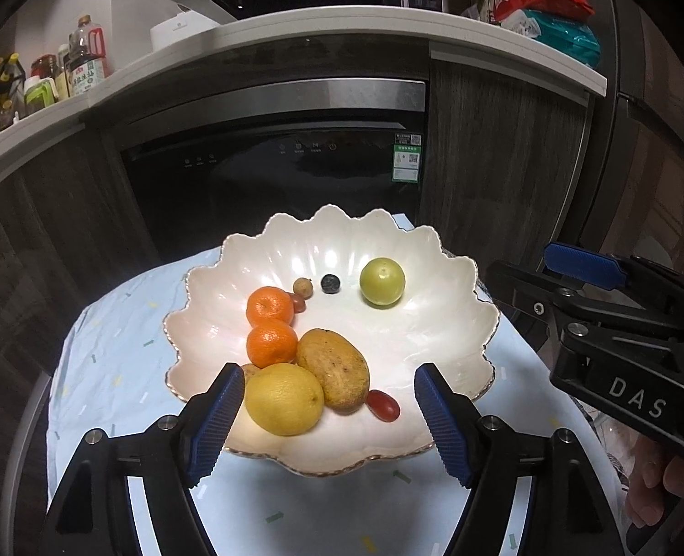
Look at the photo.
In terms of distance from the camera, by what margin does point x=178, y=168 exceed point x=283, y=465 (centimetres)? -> 31.0
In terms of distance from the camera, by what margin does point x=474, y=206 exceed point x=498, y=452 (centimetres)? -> 40.8
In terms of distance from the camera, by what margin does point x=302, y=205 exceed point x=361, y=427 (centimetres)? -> 29.9
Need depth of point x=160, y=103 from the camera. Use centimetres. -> 34.9
